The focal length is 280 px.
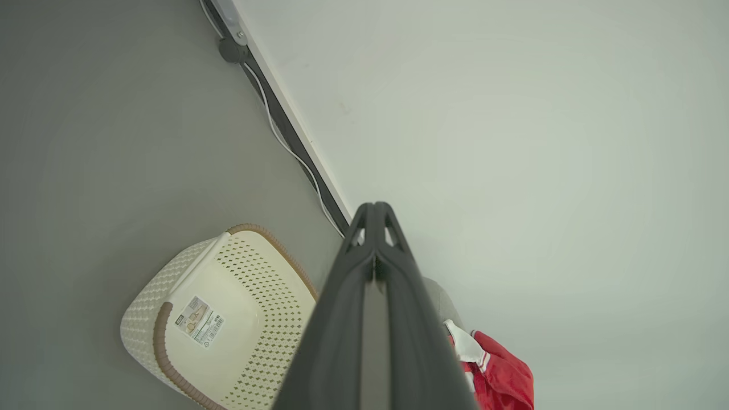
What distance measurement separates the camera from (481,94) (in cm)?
54.1

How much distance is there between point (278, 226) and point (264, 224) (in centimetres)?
4.4

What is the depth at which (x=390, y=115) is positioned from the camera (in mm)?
610

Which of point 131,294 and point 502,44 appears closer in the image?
point 131,294

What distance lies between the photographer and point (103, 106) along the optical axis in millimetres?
372

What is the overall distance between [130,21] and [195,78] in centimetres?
12.2

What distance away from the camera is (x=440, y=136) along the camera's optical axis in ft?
2.03

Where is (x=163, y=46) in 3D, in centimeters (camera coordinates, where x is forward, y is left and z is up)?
(46.0, 34.3, 25.9)

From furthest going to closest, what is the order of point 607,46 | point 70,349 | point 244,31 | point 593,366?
point 593,366 → point 244,31 → point 607,46 → point 70,349

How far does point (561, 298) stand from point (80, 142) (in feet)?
3.92

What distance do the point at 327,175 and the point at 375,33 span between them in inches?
14.24

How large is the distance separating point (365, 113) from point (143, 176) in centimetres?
42.7

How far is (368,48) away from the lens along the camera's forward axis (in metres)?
0.53

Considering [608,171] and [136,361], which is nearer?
[136,361]

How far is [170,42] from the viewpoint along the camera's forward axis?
47.4 centimetres

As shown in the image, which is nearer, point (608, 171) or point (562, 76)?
point (562, 76)

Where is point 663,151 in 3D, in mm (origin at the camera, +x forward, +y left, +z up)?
(515, -596, 90)

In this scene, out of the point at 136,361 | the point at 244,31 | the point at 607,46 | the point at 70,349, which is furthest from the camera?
the point at 244,31

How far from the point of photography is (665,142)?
1.657 ft

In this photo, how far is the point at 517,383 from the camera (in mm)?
496

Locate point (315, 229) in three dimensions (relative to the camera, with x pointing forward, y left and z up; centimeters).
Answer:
(75.1, 12.9, -8.9)

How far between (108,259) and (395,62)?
1.825ft

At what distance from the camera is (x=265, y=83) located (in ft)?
2.00
